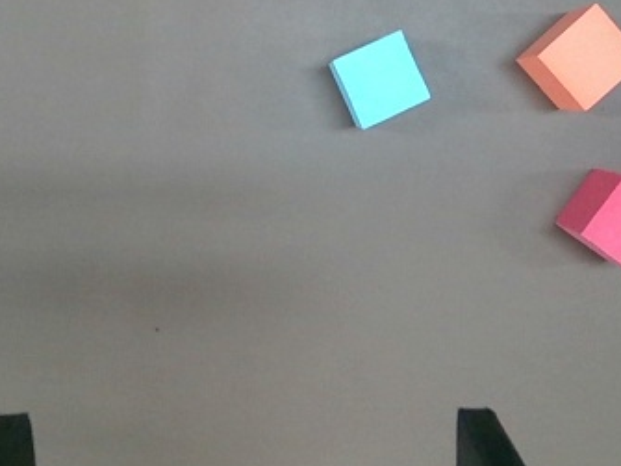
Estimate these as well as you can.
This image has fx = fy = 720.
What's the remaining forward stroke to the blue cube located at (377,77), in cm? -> Approx. 41.3 centimetres
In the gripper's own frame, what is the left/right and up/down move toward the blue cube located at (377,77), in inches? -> 3.2 inches to the right, 3.1 inches up
